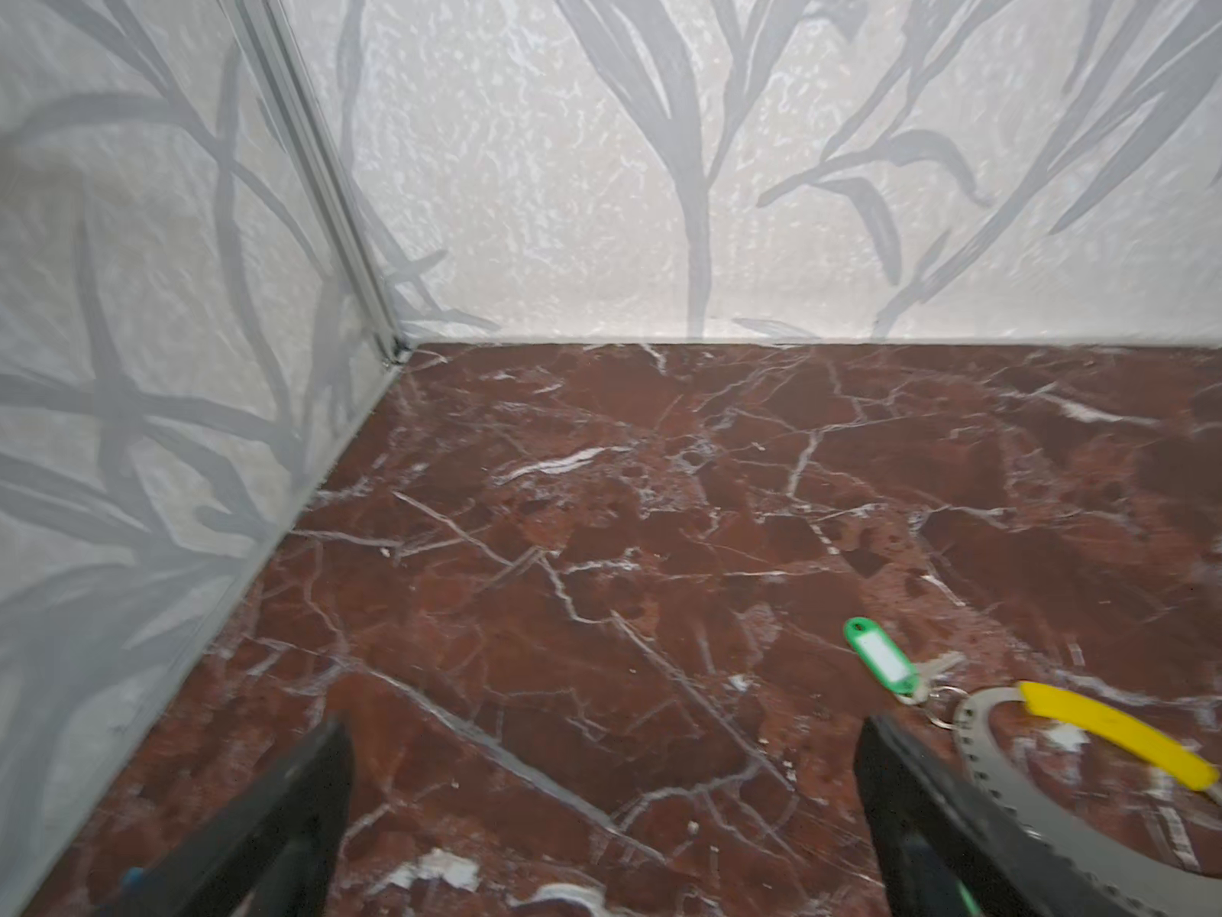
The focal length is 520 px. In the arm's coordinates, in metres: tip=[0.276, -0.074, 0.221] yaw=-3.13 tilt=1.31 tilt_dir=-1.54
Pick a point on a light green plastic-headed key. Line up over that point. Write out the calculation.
Light green plastic-headed key: pixel (869, 638)
Going straight down, the gripper lands: below the picture
Gap right in the picture ≈ 0.162 m
Gap up in the picture ≈ 0.134 m
Picture right, in the arm's axes = (cos(yaw), sin(yaw)) = (cos(-3.13), sin(-3.13)) = (-1.000, -0.012)
Picture up, in the arm's axes = (-sin(yaw), cos(yaw)) = (0.012, -1.000)
Move = gap right * picture right + gap up * picture up = 0.162 * (-1.000, -0.012) + 0.134 * (0.012, -1.000) = (-0.160, -0.136) m
Target = tip + move = (0.276, -0.074) + (-0.160, -0.136) = (0.116, -0.210) m
Length of the move = sqrt((-0.160)^2 + (-0.136)^2) = 0.210 m
Lined up already (within 0.02 m)? 0.210 >= 0.02, so no
